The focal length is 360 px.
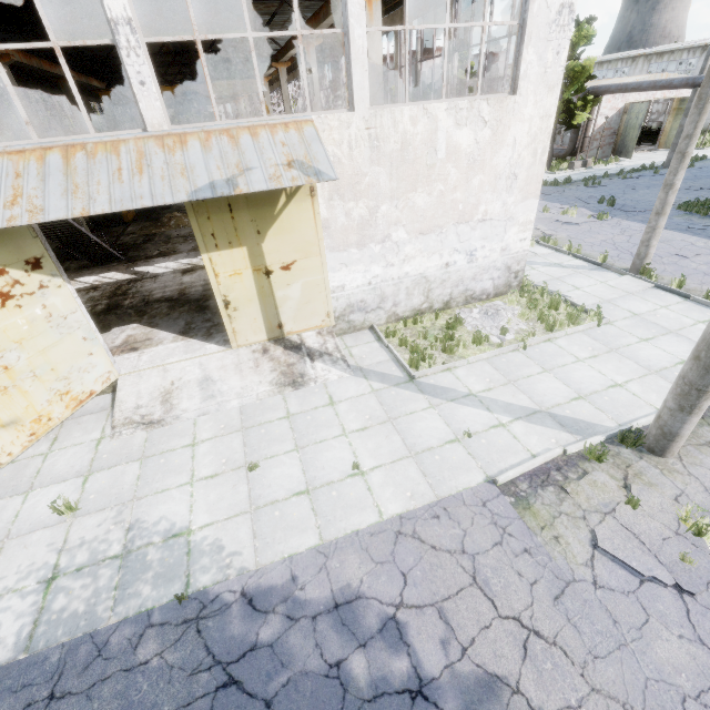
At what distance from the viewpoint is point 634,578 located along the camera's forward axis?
4734mm

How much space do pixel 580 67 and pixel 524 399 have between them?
98.6 ft

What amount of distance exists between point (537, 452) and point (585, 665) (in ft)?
10.2

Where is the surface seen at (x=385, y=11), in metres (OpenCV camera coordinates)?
(1.26, -14.18, 14.66)

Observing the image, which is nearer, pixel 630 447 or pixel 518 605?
pixel 518 605

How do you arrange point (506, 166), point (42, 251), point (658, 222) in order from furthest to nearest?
1. point (658, 222)
2. point (506, 166)
3. point (42, 251)

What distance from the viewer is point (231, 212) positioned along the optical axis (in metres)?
7.79

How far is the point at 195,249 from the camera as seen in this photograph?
17453 mm

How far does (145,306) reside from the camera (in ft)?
40.3

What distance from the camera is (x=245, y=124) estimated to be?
23.0ft

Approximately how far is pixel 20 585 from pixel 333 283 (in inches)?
319

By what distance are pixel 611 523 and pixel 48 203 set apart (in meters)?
10.1

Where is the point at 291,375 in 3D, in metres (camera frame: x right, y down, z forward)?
(-1.59, 0.51, 8.86)

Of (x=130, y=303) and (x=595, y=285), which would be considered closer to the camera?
(x=595, y=285)

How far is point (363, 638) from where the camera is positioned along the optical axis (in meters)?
4.44

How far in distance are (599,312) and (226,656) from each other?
35.5 feet

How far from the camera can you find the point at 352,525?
5.66m

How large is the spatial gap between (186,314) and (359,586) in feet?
31.8

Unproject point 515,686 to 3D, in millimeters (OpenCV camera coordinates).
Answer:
(1794, 3706, 3973)

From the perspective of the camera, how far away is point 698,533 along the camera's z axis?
5.03 metres

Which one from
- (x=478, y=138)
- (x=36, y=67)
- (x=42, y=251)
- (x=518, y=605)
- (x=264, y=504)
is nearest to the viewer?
(x=518, y=605)

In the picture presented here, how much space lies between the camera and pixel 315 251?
8.85 m

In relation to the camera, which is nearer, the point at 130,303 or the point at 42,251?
the point at 42,251
